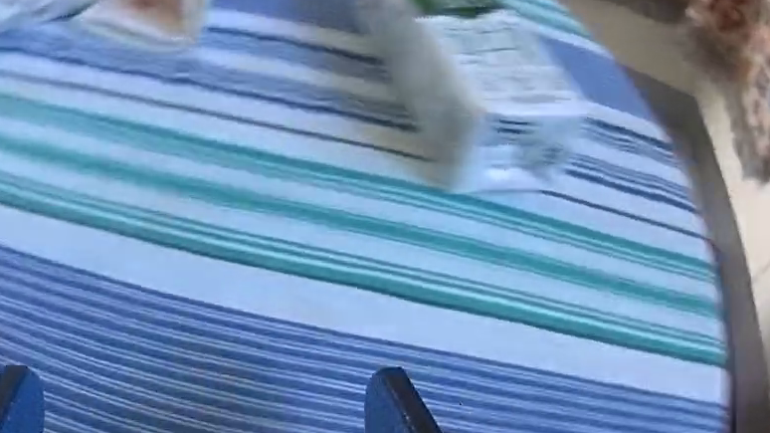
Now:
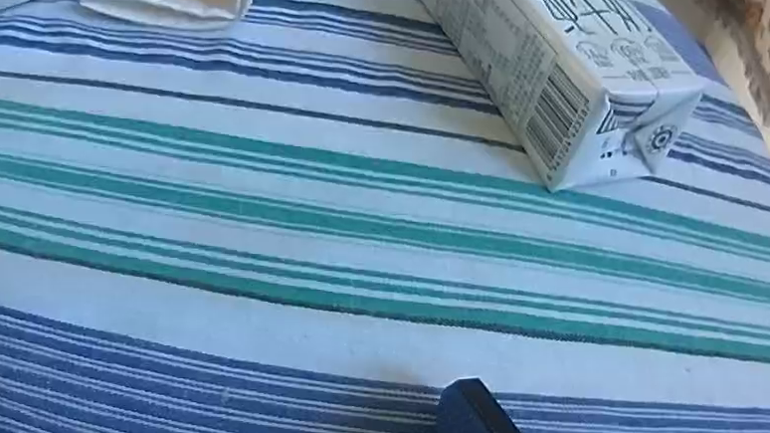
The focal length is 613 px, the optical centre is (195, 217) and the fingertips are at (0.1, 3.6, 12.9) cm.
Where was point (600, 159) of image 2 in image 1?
[492, 169]
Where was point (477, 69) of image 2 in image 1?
[402, 95]
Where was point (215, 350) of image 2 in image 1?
[149, 284]
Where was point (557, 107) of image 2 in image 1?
[453, 124]
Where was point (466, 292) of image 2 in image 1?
[358, 262]
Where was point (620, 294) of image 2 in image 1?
[498, 278]
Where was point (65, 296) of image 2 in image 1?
[43, 238]
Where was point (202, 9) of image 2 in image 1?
[171, 36]
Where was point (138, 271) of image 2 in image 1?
[103, 226]
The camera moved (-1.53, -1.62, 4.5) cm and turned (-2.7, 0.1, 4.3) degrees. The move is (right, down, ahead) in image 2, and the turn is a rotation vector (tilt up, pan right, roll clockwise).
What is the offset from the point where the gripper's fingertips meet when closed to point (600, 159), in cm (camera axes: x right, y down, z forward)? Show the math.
In image 1: (492, 169)
Lens distortion: too large to triangulate
Depth by eye ≈ 14.0 cm
Right of the camera ≈ 11.0 cm
Down from the camera ≈ -1.6 cm
From the fingertips = (right, down, depth) − fingertips = (11.0, -1.6, 14.0) − (0.1, 3.6, 12.9) = (10.9, -5.2, 1.1) cm
Would closing now pinch that exact spot? no
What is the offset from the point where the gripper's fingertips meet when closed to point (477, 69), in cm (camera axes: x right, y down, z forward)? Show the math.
In image 1: (402, 95)
Lens distortion: too large to triangulate
Depth by eye ≈ 17.3 cm
Right of the camera ≈ 8.8 cm
Down from the camera ≈ -4.6 cm
From the fingertips = (right, down, depth) − fingertips = (8.8, -4.6, 17.3) − (0.1, 3.6, 12.9) = (8.7, -8.2, 4.4) cm
Would closing now pinch that exact spot? no
